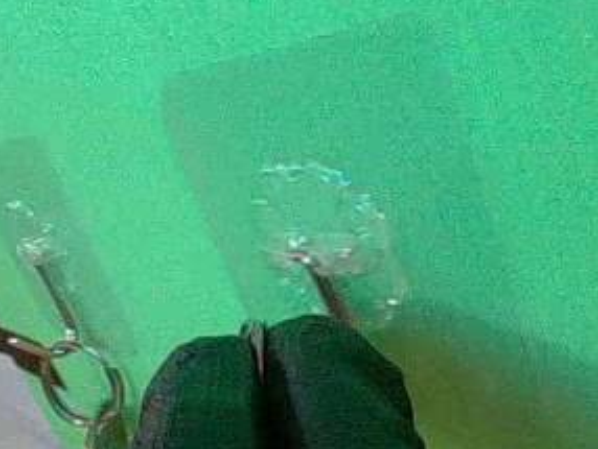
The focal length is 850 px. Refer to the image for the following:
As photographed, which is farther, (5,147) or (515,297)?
(5,147)

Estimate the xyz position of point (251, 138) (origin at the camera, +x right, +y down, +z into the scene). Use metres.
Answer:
(-0.006, -0.011, 0.107)

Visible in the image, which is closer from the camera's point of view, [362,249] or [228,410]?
[228,410]

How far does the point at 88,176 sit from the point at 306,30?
0.068 m

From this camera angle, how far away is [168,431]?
2.87 inches

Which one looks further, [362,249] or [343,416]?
[362,249]

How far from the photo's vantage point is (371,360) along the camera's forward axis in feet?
0.313

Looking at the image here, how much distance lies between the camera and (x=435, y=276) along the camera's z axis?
3.83 inches

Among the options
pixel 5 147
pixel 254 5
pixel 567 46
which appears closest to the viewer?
pixel 567 46

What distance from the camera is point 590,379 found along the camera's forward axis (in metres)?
0.089

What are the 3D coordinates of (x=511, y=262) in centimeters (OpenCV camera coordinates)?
(2.1, 0.4, 8.9)

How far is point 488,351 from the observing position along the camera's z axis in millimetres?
97

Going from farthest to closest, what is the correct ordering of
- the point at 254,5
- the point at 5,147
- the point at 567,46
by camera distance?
the point at 5,147, the point at 254,5, the point at 567,46

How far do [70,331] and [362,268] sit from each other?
0.111 meters

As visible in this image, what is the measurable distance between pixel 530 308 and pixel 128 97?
0.065m

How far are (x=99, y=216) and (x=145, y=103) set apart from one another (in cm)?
3.9

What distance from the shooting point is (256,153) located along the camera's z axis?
10.8cm

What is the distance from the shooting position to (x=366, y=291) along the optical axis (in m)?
0.108

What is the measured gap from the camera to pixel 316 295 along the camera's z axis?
11.6 centimetres

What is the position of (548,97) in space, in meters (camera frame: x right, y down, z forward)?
(0.021, -0.011, 0.077)

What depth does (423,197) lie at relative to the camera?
9.3 cm

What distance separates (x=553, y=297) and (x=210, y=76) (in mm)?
49
